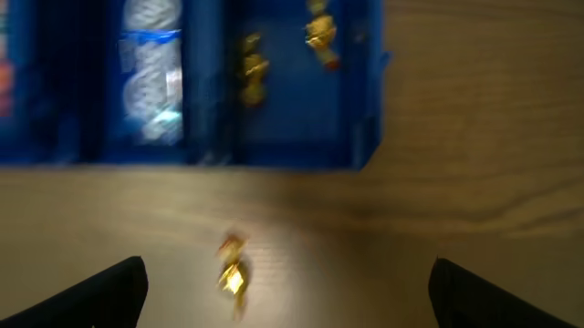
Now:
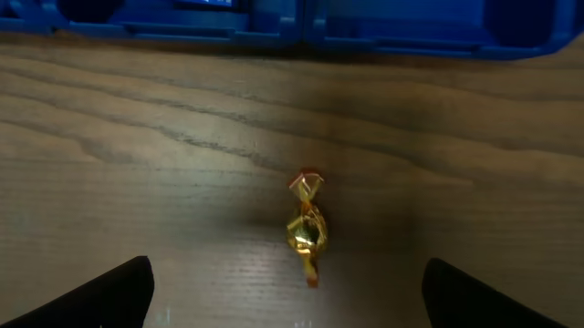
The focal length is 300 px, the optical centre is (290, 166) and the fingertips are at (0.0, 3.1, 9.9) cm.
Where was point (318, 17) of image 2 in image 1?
[227, 155]
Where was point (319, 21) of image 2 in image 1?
[227, 157]
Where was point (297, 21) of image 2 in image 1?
[215, 156]
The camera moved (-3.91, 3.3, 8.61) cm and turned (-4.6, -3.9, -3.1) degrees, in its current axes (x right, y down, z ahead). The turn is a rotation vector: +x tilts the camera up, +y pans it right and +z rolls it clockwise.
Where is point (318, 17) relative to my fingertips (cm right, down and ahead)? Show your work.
Match in image 1: (227, 155)
Lens distortion: small
With the camera's turn undone = (227, 155) rotated by (4.6, 3.9, 3.1) degrees = (249, 128)
Parallax in y = 128 - 17 = 111 px
Pixels from centre = 128 - 166 = -38 px
Depth = (focal length × move down - pixels from centre × move ahead) / parallax = (300 × 3.3 - (-38) × 8.61) / 111 = (990 - (-327.18)) / 111 = 1317.18 / 111 = 11.9 cm
Right of the camera = (x - centre x) × depth / focal length = (318 - 290) × 11.9 / 300 = 1.1 cm
Down from the camera = (y - centre y) × depth / focal length = (17 - 166) × 11.9 / 300 = -5.9 cm
Offset = (right, down, depth) - fingertips = (1.1, -5.9, 11.9) - (0.0, 3.1, 9.9) = (1.1, -9.0, 2.0) cm
Between the fingers? no
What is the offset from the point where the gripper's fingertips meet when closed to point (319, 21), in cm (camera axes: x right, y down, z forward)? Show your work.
Match in image 1: (227, 157)
Lens distortion: small
With the camera's turn undone = (227, 157) rotated by (4.6, 3.9, 3.1) degrees = (249, 130)
Parallax in y = 130 - 21 = 109 px
Pixels from centre = 130 - 166 = -36 px
Depth = (focal length × move down - pixels from centre × move ahead) / parallax = (300 × 3.3 - (-36) × 8.61) / 109 = (990 - (-309.96)) / 109 = 1299.96 / 109 = 11.9 cm
Right of the camera = (x - centre x) × depth / focal length = (319 - 290) × 11.9 / 300 = 1.2 cm
Down from the camera = (y - centre y) × depth / focal length = (21 - 166) × 11.9 / 300 = -5.8 cm
Offset = (right, down, depth) - fingertips = (1.2, -5.8, 11.9) - (0.0, 3.1, 9.9) = (1.2, -8.9, 2.0) cm
Between the fingers? no
